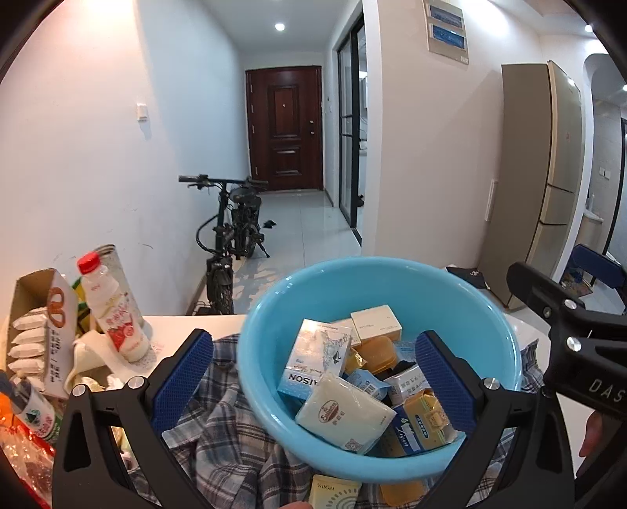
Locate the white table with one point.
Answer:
(184, 333)

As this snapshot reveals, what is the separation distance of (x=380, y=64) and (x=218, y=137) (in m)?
1.67

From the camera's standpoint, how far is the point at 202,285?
168.8 cm

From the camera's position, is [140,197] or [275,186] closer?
[140,197]

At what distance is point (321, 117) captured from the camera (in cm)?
328.4

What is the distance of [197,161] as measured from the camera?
1.58 m

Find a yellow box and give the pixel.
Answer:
[333,491]

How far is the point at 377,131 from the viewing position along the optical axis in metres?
1.24

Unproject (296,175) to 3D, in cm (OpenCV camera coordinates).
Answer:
(-26.4, -139.3, 375.4)

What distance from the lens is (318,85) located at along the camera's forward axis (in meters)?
3.00

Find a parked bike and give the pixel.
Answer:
(235, 235)

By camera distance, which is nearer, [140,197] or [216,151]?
[140,197]

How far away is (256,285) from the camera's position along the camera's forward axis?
171.8 cm

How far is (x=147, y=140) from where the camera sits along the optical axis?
89.8 centimetres

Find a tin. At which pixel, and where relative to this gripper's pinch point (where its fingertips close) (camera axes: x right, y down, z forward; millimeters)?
(118, 266), offset (-331, -25, 182)

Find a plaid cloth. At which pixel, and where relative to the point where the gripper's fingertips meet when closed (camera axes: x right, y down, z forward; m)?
[231, 443], offset (-0.089, 0.168, 0.070)

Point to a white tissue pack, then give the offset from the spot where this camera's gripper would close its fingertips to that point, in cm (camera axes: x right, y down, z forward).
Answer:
(345,415), offset (2.7, 9.2, 3.6)

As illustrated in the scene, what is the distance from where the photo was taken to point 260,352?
0.711 feet

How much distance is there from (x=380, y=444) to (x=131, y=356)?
381 mm

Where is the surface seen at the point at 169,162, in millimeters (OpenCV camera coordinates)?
(-852, -592, 1165)

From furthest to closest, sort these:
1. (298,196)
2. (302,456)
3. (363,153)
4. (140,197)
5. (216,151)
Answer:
(298,196), (363,153), (216,151), (140,197), (302,456)

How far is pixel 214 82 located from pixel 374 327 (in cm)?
248.5

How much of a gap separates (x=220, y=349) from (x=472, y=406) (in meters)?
0.33
